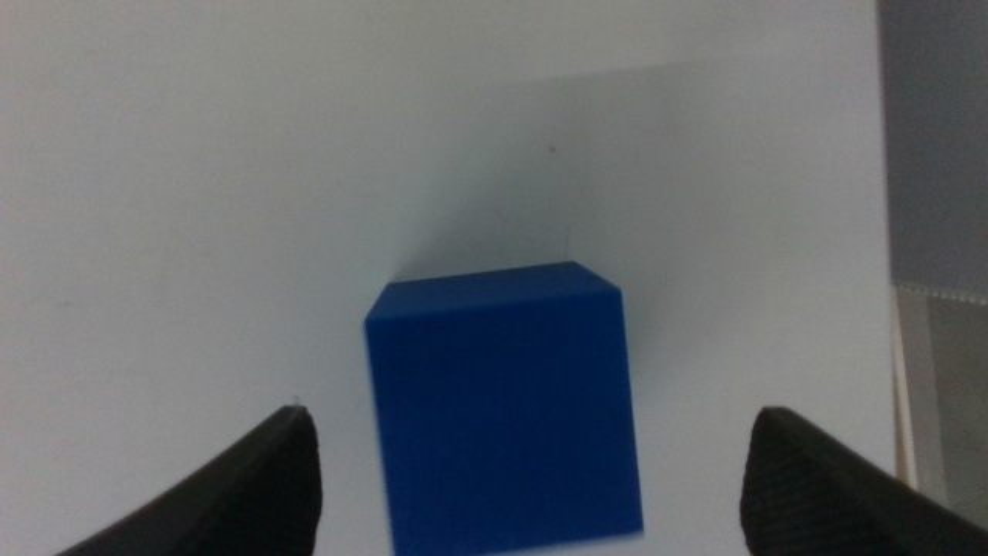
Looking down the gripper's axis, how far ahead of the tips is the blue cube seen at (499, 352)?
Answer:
1.0 cm
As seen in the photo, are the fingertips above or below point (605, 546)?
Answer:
above
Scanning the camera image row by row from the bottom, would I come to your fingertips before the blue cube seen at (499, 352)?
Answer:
yes
